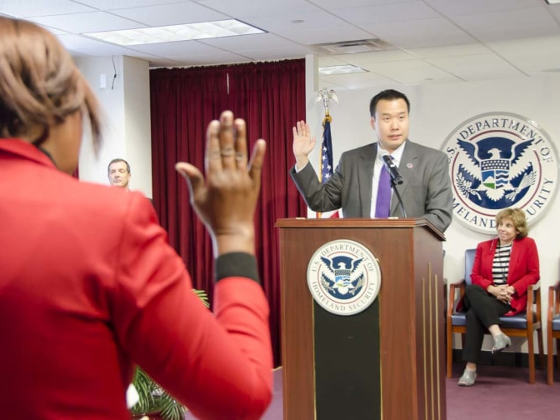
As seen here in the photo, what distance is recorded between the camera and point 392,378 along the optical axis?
3.19 metres

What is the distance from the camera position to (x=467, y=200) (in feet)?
24.5

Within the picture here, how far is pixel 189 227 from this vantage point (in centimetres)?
777

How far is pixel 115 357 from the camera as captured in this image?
771 mm

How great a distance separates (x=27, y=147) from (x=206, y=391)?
30cm

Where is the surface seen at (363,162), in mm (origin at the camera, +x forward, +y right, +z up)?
(3881, 417, 239)

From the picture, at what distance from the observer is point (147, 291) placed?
73cm

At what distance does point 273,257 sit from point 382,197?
369cm

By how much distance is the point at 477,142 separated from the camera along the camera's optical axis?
7.46m

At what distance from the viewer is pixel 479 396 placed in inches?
240

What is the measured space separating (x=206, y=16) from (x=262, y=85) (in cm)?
192

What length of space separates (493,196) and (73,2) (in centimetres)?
424

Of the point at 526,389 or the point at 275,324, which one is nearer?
the point at 526,389

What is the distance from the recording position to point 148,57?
729 cm

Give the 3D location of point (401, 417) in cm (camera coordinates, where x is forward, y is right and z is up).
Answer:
(318, 49, -85)

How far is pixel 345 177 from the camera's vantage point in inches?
154

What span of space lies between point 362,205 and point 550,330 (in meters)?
3.34

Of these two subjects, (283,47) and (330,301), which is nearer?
(330,301)

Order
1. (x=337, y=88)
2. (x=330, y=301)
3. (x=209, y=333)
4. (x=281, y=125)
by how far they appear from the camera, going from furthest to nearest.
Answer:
1. (x=337, y=88)
2. (x=281, y=125)
3. (x=330, y=301)
4. (x=209, y=333)

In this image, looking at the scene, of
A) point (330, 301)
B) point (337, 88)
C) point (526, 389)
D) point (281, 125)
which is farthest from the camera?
point (337, 88)

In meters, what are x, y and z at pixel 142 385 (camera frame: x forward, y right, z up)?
(3.71, -0.65, -0.84)

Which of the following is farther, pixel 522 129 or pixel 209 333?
pixel 522 129

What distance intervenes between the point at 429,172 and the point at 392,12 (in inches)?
86.2
